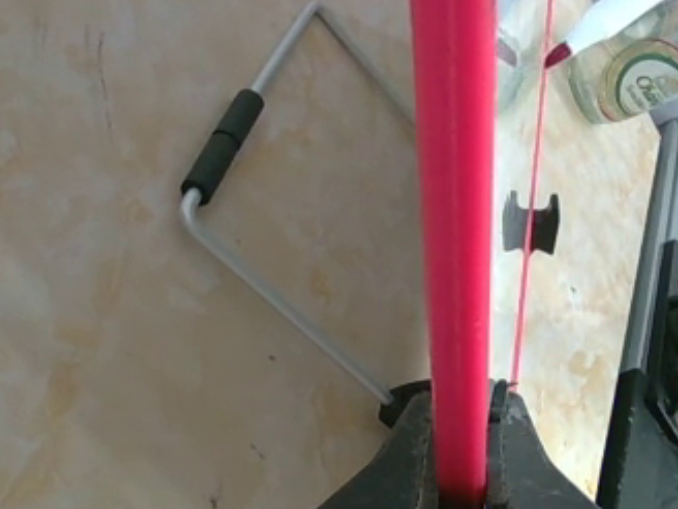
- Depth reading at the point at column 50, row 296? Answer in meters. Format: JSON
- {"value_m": 0.218}
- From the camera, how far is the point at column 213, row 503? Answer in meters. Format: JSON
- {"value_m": 0.234}
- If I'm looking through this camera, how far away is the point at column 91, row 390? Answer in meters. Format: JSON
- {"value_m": 0.218}
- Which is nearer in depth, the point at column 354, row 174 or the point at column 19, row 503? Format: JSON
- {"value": "point at column 19, row 503"}
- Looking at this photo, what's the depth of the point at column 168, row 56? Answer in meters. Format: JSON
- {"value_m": 0.277}
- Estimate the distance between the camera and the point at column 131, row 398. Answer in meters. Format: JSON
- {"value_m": 0.226}
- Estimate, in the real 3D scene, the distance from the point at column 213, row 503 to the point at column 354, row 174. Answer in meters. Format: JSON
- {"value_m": 0.151}
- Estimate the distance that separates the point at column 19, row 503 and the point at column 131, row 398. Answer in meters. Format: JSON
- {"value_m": 0.040}
